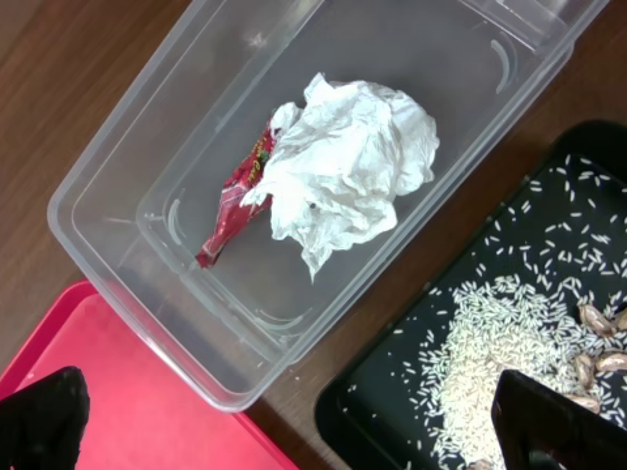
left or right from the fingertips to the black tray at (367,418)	right
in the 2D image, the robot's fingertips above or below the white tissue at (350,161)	below
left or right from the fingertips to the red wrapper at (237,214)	left
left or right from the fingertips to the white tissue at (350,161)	right
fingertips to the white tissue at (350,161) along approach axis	22 centimeters
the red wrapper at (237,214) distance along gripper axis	23 centimeters
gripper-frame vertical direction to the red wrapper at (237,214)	down
